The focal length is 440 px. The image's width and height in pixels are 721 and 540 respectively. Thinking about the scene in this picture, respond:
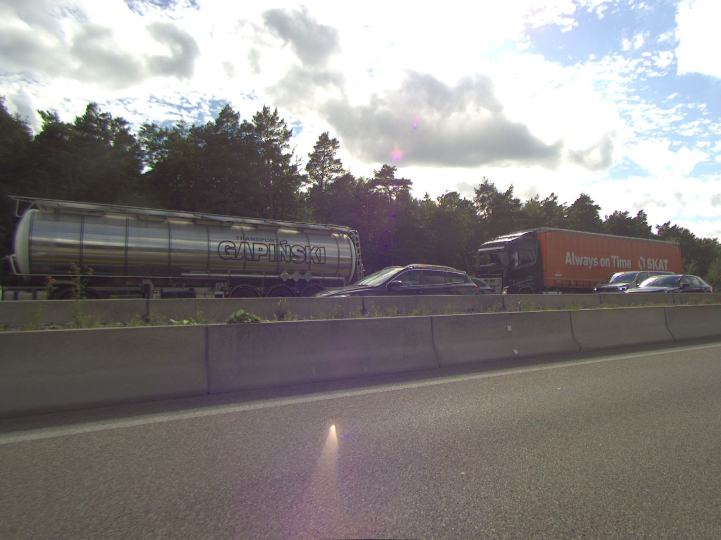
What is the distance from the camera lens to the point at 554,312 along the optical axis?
8696 mm

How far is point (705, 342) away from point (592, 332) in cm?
296

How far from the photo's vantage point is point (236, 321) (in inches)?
231

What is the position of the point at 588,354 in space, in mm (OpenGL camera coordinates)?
(4244, -1514, -8093)

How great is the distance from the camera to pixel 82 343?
16.4ft

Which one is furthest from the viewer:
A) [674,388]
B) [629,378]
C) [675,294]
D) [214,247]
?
[214,247]

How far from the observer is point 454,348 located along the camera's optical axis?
290 inches

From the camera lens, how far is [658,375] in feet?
21.3

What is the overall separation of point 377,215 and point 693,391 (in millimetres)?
50991

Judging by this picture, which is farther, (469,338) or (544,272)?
(544,272)

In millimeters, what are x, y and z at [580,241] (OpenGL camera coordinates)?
(12503, 1568, -24790)

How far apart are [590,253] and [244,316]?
24.3 meters

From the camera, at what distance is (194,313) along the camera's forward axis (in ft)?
22.0

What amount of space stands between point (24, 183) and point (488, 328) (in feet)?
176

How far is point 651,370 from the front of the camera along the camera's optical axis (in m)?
6.84

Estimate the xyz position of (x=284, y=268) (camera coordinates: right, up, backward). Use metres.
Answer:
(-2.89, 0.05, -17.10)

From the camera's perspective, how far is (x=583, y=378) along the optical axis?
6303 millimetres

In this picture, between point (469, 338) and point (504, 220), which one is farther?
point (504, 220)

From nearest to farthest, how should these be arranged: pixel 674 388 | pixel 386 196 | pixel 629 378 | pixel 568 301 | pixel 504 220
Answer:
pixel 674 388 → pixel 629 378 → pixel 568 301 → pixel 386 196 → pixel 504 220

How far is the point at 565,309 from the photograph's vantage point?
886cm

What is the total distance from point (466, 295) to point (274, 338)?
4739mm

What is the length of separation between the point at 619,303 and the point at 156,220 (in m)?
13.9

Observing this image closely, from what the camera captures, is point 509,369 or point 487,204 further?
point 487,204
